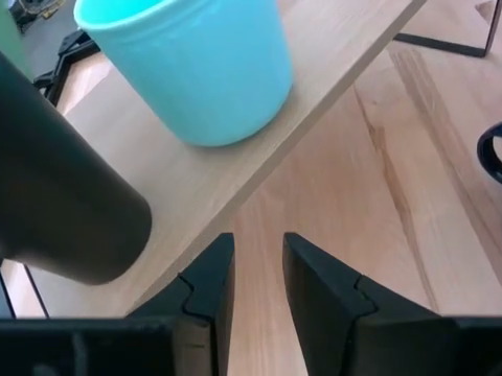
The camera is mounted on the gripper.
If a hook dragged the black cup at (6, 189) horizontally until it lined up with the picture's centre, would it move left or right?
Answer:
right
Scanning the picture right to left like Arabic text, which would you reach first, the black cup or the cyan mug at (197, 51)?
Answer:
the cyan mug
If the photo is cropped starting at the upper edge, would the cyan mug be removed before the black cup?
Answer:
yes
